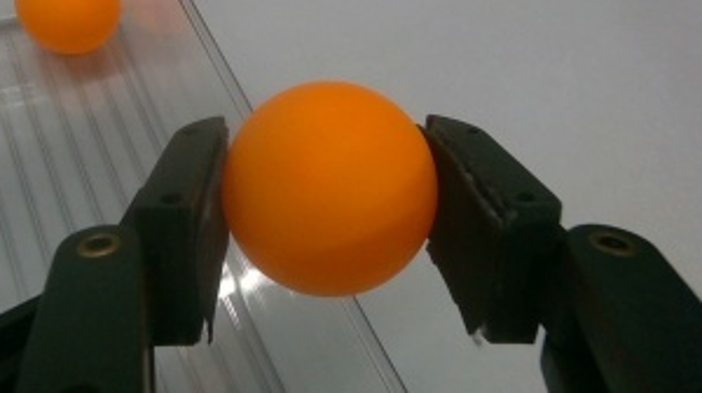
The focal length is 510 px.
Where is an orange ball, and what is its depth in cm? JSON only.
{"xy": [328, 181], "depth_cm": 6.9}
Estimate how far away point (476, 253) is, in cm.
7.4
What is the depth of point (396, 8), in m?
0.289
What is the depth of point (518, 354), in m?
0.197
